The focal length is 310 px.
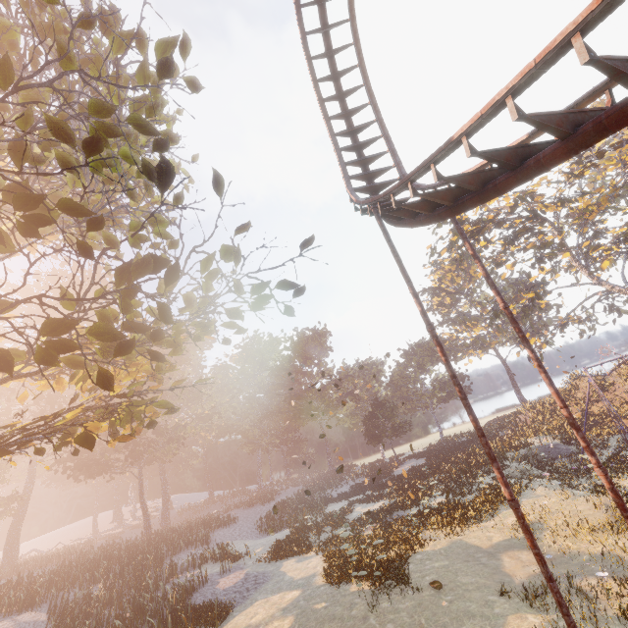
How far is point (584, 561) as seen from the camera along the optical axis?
1132cm

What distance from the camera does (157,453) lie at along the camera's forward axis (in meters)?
51.4

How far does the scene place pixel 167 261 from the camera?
5.74 metres

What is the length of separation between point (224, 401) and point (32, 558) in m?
31.7

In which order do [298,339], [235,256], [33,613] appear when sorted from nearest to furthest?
[235,256] < [33,613] < [298,339]

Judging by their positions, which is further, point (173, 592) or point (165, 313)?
point (173, 592)

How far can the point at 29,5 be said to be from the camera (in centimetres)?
648

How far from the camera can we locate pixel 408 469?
36.3m

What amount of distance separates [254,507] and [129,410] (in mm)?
46512

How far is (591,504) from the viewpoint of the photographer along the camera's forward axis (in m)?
14.4

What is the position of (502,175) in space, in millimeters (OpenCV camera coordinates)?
(3642, -2677, 6055)

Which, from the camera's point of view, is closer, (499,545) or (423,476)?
(499,545)

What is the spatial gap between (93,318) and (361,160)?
53006mm

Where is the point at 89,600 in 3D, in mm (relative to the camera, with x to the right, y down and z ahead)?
(-13958, 17806, 19547)

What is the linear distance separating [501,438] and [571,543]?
26399mm

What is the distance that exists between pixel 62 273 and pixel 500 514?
5814cm

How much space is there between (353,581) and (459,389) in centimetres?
1246

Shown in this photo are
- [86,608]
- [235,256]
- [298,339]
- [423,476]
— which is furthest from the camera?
[298,339]

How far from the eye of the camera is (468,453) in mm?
33625

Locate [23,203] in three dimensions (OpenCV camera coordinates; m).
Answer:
(-3.50, -1.33, 3.78)

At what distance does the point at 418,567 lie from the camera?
13.6 meters

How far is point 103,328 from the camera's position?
18.1ft

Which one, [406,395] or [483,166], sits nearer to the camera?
[483,166]
